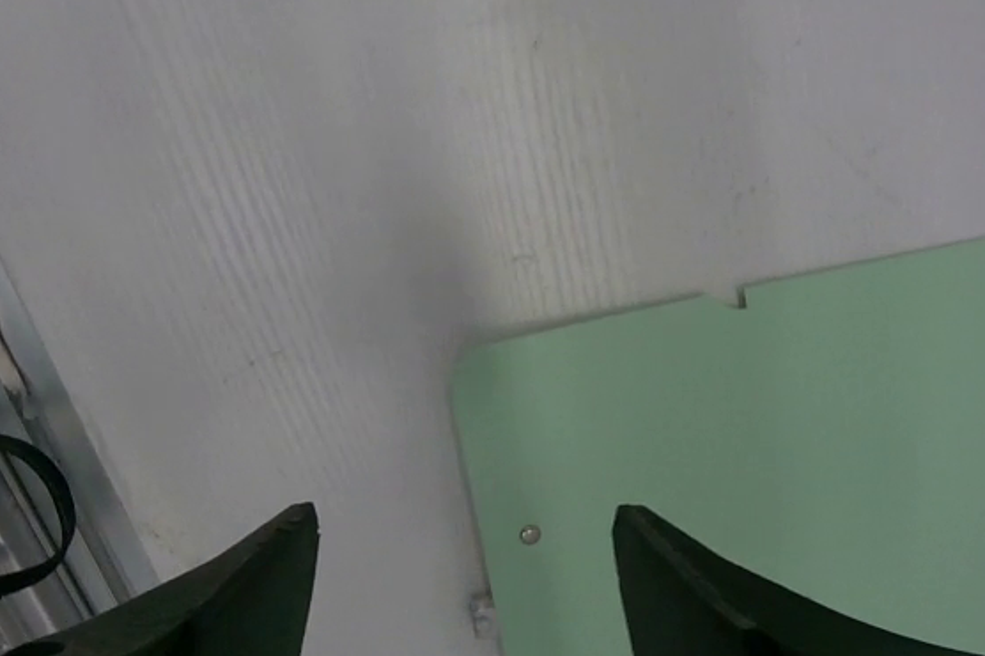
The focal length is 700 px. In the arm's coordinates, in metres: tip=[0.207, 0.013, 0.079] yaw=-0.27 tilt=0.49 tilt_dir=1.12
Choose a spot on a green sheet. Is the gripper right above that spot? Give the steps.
Green sheet: at (831, 428)
Spot straight below the gripper: (438, 381)
Offset right in the image ≈ 0.149 m
Offset up in the image ≈ -0.024 m
Image right, in the arm's axes = (cos(yaw), sin(yaw)) = (cos(-0.27), sin(-0.27)) = (0.964, -0.267)
Image up, in the arm's axes = (-sin(yaw), cos(yaw)) = (0.267, 0.964)
Move = offset right × image right + offset up × image up = 0.149 × (0.964, -0.267) + (-0.024) × (0.267, 0.964) = (0.137, -0.063) m
Target = tip + move = (0.207, 0.013) + (0.137, -0.063) = (0.344, -0.050) m
Length of the move = √(0.137² + (-0.063)²) = 0.151 m
Lined up (within 0.02 m)? 0.151 ≥ 0.02, so no
